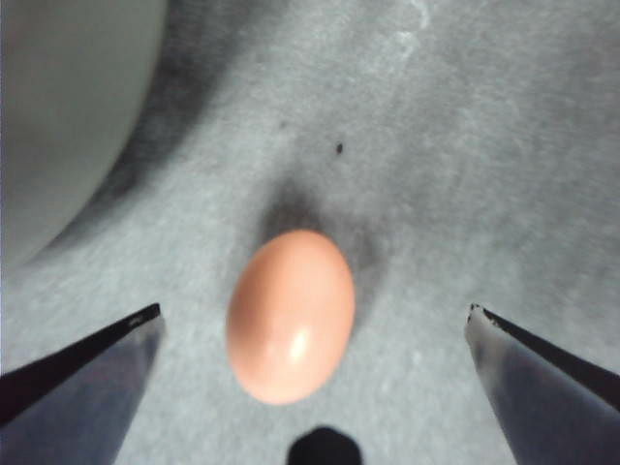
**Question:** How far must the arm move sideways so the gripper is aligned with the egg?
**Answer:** 0.8 cm to the left

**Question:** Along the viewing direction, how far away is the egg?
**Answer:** Around 13.9 cm

